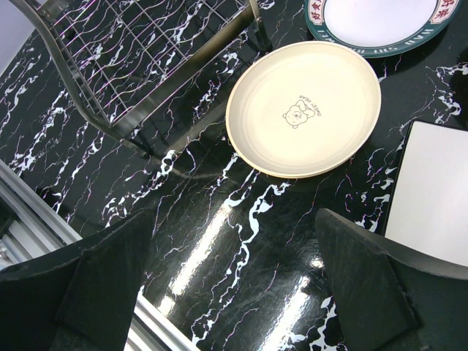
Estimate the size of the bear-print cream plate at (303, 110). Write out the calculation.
Actual span ≈ 19.8 cm
Edge pixels: (232, 145), (374, 74)
Apparent span = √((374 − 232)² + (145 − 74)²) = 159 px
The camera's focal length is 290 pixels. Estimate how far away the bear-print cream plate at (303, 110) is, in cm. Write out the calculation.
Distance = focal length × actual span / apparent span = 290 × 19.8 / 159 = 36.1 cm
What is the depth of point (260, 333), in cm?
34.8
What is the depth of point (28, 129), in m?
0.58
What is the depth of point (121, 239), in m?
0.11
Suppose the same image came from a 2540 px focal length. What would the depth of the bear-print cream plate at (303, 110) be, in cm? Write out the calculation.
Distance = focal length × actual span / apparent span = 2540 × 19.8 / 159 = 316.3 cm
